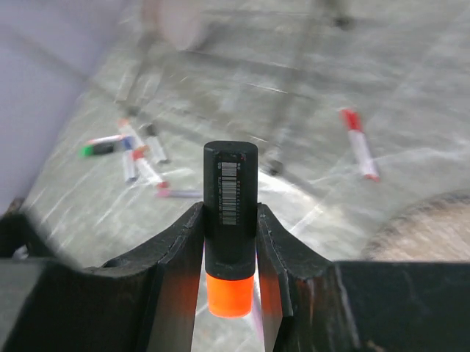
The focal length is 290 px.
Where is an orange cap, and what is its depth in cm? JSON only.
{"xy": [229, 297], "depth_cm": 15.6}
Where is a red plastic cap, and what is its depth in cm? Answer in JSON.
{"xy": [351, 116], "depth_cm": 41.5}
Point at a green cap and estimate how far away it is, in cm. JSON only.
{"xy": [87, 150], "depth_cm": 66.9}
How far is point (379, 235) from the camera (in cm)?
35.6
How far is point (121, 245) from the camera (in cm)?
55.2
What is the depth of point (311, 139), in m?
0.43
